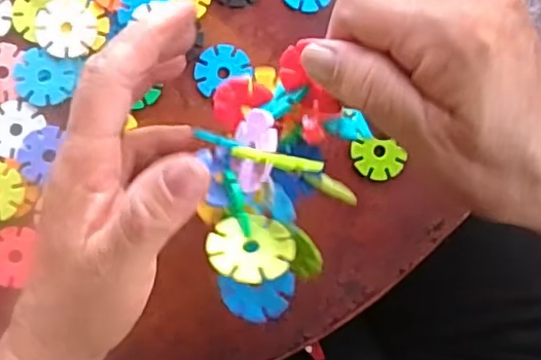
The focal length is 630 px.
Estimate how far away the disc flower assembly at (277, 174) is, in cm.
26.9
